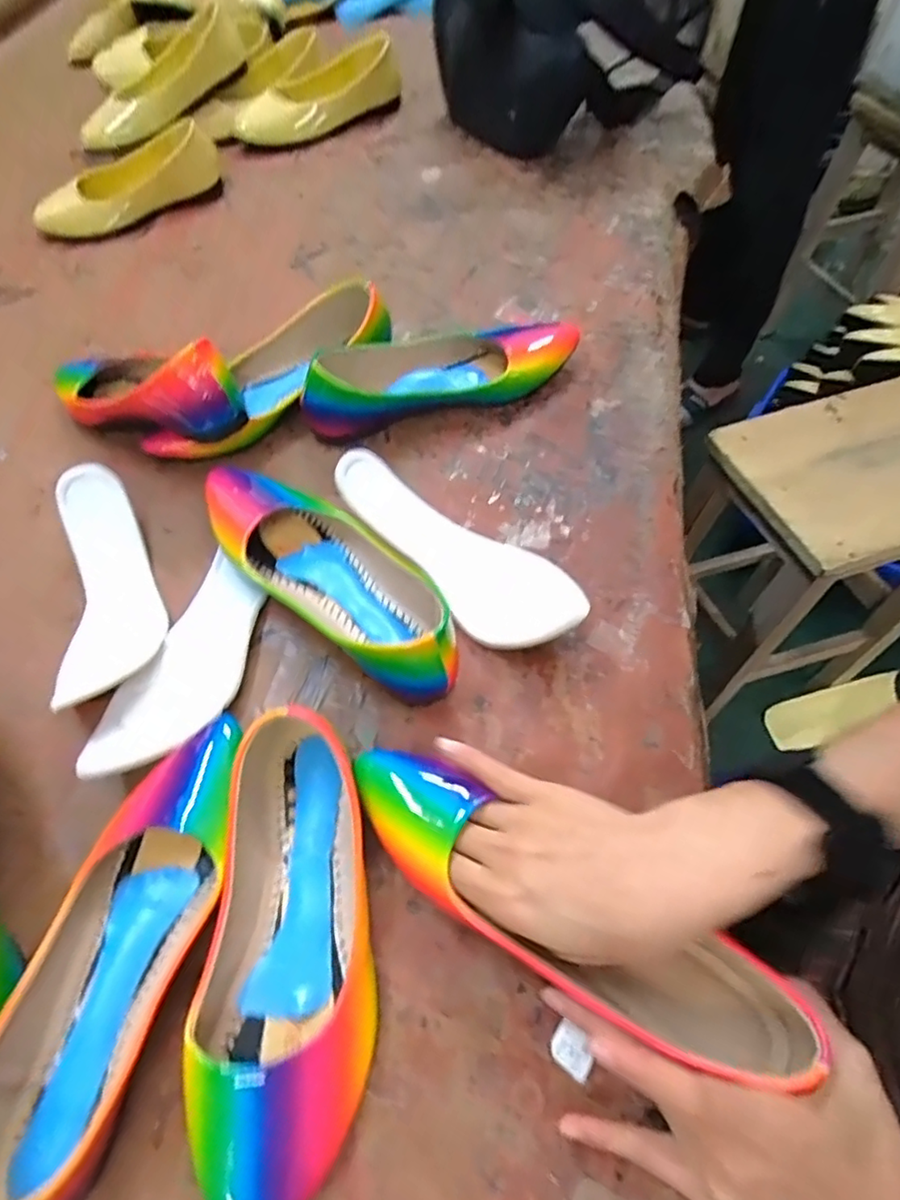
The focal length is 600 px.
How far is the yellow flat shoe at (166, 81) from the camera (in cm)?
80.4
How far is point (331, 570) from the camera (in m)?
0.399
